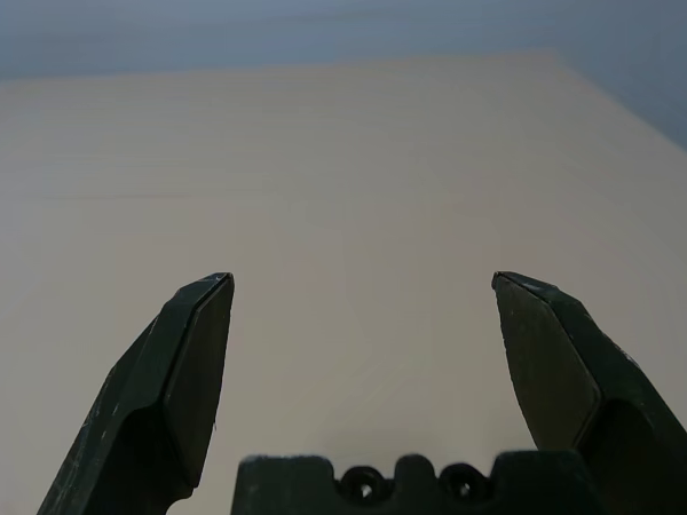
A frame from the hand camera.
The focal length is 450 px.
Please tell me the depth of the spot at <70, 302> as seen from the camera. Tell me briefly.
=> Approximately 30.3 centimeters.
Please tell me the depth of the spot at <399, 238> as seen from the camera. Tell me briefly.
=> Approximately 34.3 centimeters.
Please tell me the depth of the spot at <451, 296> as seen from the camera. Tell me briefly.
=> Approximately 28.2 centimeters.
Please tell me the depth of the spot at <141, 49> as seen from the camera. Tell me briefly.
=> Approximately 75.2 centimeters.
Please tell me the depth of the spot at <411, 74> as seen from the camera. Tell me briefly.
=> Approximately 71.5 centimeters.
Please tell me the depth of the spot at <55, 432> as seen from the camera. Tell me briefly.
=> Approximately 21.7 centimeters.
